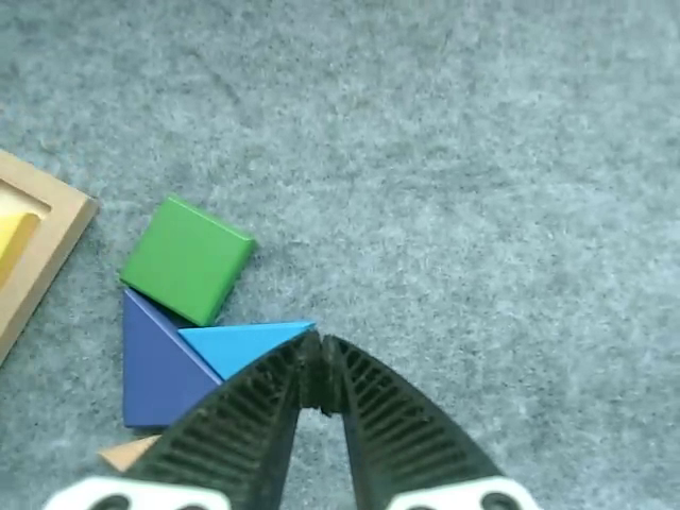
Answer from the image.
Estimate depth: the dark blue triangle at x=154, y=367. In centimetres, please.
about 16 cm
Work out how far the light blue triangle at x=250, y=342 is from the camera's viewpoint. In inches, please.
about 6 in
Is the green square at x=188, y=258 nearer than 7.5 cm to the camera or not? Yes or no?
no
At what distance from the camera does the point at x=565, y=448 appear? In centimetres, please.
about 16 cm
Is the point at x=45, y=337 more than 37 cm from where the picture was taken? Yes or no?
no
